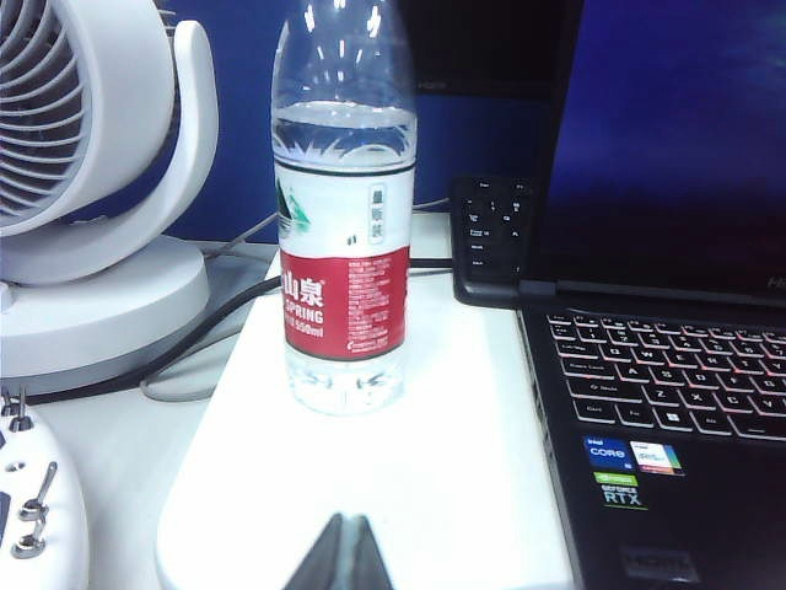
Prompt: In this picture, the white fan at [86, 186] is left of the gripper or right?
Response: left

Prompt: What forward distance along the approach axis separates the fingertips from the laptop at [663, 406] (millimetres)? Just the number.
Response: 154

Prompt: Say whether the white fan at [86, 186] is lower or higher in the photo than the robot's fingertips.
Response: higher

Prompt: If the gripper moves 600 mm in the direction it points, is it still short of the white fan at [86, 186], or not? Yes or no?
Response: no

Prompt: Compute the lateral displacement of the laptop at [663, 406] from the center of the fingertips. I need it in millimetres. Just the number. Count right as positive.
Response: 137

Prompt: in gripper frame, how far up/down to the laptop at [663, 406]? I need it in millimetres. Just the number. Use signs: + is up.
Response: -103

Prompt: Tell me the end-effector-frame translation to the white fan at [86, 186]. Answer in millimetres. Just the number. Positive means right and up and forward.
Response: (-179, -24, 253)

